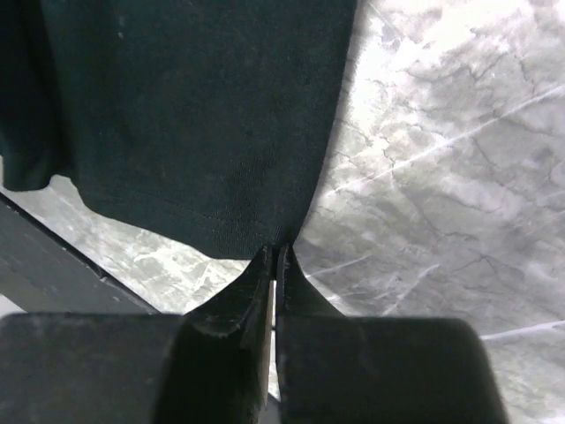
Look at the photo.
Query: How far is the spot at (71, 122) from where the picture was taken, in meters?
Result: Approx. 0.158 m.
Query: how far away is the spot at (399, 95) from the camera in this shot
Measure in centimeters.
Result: Approx. 10.5 cm.
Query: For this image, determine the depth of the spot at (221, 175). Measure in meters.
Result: Approx. 0.142 m.
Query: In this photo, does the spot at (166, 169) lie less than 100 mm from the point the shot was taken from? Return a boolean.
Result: False
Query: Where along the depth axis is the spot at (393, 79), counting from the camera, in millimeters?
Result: Approx. 104 mm.
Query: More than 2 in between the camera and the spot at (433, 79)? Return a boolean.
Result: True
